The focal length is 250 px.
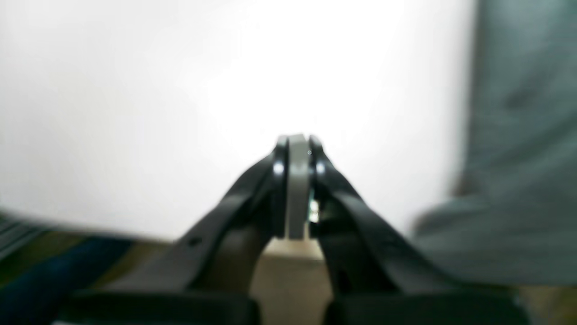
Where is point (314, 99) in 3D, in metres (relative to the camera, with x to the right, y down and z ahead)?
(0.013, -0.041, 0.153)

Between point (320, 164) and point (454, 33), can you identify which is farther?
point (454, 33)

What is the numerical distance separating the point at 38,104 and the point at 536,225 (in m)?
0.369

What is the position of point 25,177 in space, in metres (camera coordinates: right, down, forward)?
(-0.227, 0.010, 0.203)

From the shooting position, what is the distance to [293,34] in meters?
0.145

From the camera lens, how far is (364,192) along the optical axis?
0.166m

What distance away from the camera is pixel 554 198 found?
0.155 meters

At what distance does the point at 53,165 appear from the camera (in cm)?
19.6

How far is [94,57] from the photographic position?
6.57 inches

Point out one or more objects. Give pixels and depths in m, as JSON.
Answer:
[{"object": "t-shirt", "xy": [518, 136], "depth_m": 0.151}]

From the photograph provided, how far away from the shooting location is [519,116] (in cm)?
14.6

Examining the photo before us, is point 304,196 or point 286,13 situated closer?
point 304,196

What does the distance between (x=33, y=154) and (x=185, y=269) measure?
0.238 m

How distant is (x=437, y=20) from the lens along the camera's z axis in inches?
5.29

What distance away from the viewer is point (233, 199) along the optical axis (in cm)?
7.8

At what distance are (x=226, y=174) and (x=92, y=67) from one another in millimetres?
119

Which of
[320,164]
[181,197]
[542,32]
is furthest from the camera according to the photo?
[181,197]
